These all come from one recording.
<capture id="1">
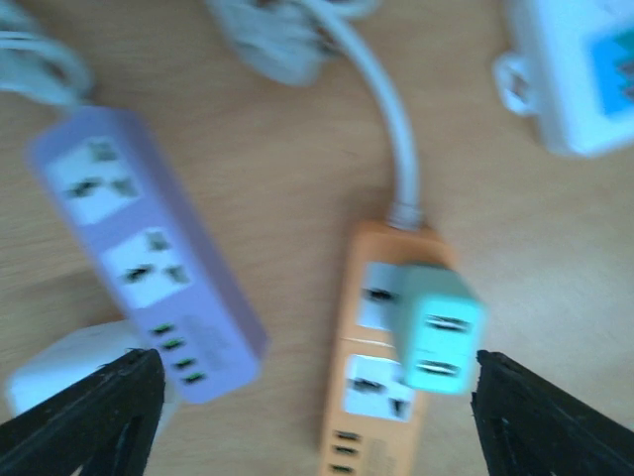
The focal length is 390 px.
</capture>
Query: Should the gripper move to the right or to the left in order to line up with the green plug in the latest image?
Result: right
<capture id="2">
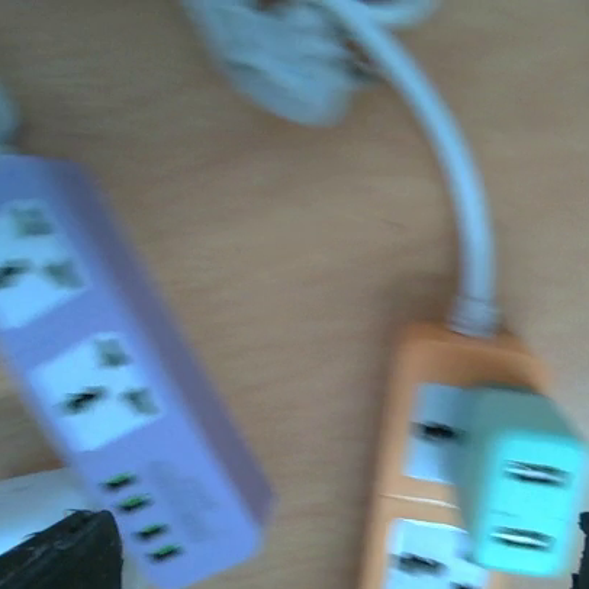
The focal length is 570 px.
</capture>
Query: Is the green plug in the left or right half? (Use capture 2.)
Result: right
